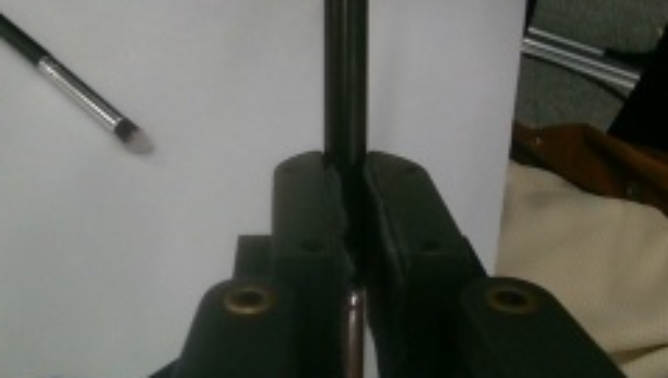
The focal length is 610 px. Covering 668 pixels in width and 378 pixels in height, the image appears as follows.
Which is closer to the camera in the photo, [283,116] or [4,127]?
[4,127]

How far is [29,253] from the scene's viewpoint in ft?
0.606

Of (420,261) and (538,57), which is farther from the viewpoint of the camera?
(538,57)

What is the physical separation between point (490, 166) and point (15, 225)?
0.176 metres

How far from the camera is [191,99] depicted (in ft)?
0.753

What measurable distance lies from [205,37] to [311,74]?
4.7cm

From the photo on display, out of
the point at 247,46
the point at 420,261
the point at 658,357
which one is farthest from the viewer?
the point at 658,357

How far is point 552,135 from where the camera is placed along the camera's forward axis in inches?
17.20

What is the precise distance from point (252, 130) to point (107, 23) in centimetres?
7.6

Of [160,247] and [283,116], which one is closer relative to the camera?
[160,247]

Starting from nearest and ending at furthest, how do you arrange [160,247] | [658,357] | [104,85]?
[160,247] → [104,85] → [658,357]

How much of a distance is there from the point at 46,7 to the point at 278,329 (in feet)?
0.727

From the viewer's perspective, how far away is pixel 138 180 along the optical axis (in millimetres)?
207

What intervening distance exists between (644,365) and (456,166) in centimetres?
13.5

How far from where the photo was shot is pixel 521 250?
322 mm

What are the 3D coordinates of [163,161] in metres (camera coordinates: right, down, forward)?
(-0.061, -0.010, 0.213)

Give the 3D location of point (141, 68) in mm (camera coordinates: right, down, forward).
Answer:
(-76, -47, 231)

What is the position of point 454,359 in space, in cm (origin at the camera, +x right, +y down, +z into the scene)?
(1.5, 2.1, 7.6)

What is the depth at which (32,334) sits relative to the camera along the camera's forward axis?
0.567 ft

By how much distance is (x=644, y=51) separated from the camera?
1439mm

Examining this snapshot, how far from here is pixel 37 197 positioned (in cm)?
19.4

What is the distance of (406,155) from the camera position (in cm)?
24.1

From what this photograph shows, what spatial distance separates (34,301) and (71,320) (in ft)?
0.042
